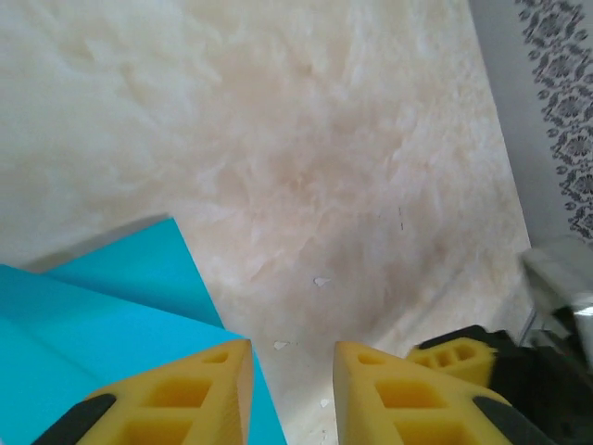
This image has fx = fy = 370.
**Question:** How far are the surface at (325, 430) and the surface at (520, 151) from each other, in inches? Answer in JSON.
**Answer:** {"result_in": 22.1}

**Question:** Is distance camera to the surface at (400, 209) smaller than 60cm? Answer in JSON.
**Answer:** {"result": true}

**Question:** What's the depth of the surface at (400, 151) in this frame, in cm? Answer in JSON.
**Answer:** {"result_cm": 33.9}

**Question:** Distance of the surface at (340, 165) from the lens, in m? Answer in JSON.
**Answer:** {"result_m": 0.278}

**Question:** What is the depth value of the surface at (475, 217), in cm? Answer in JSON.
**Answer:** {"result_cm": 43.0}

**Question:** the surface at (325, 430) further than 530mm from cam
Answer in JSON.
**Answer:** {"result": false}

